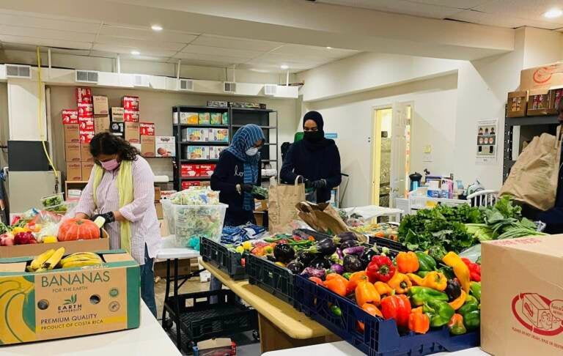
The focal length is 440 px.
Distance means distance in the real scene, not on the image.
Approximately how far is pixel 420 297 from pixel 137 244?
1947 mm

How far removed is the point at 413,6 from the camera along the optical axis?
3.85 metres

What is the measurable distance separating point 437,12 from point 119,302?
12.3ft

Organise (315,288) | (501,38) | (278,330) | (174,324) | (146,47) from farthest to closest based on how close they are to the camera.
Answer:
(146,47)
(501,38)
(174,324)
(278,330)
(315,288)

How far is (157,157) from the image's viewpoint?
7164 mm

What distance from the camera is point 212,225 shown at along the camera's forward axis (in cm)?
273

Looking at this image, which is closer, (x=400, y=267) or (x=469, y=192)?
(x=400, y=267)

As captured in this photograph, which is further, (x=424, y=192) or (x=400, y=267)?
(x=424, y=192)

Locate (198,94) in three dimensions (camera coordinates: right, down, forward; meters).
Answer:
(-1.42, -1.42, 7.50)

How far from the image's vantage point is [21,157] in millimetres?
5875

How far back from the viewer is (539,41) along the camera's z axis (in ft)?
14.3

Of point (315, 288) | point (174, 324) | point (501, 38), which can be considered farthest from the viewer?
point (501, 38)

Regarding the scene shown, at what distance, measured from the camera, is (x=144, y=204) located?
2719mm

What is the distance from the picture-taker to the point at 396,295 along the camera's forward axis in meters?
1.36

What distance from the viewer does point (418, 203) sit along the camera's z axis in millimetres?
4641

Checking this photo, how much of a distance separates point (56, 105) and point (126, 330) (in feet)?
20.0

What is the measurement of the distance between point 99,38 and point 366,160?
13.2ft

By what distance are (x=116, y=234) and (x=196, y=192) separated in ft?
1.85

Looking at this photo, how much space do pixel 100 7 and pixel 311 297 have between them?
2.82 meters

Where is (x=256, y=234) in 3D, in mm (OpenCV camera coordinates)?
(-167, 371, 2900)

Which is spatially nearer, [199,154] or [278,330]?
[278,330]

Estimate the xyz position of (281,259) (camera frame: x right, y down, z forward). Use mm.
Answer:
(2, 363, 1946)

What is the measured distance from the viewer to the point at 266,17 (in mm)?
3619
